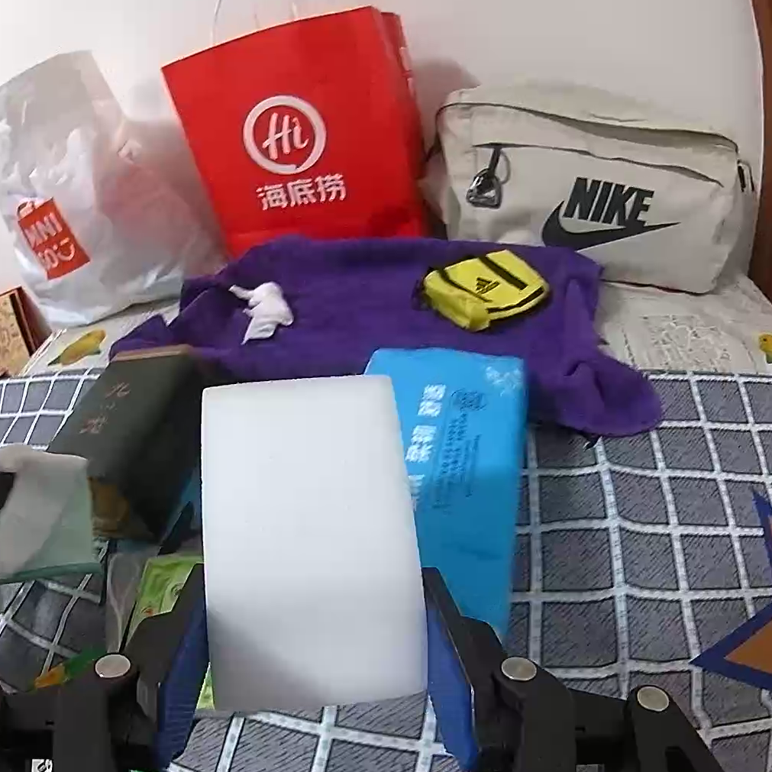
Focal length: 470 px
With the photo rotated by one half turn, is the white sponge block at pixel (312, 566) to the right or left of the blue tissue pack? right
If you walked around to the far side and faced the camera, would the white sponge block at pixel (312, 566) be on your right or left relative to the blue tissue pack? right
